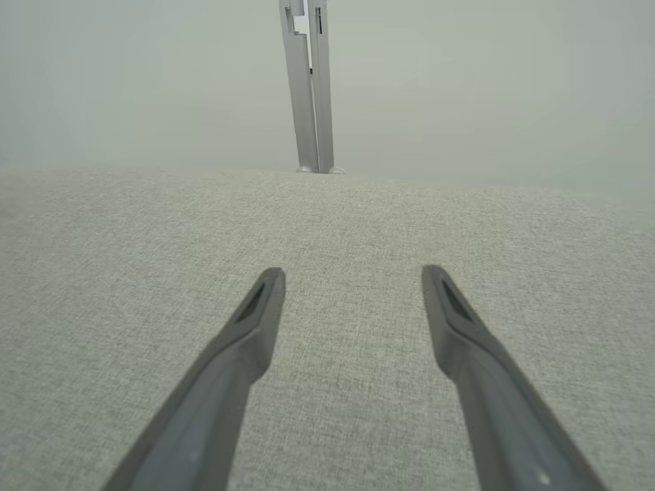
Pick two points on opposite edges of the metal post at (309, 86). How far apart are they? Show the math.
Actual size ~ 7.5 cm
Endpoints: (289, 88), (330, 85)
Size in pixels = sqrt((330 - 289)**2 + (88 - 85)**2) = 41 px
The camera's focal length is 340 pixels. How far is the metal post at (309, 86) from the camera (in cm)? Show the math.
Depth = focal length * actual size / size in pixels = 340 * 7.5 / 41 = 62.2 cm
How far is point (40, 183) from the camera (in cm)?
36.5
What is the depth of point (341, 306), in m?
0.195
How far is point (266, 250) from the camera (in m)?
0.239
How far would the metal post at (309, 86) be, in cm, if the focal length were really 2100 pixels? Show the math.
Depth = focal length * actual size / size in pixels = 2100 * 7.5 / 41 = 384.1 cm
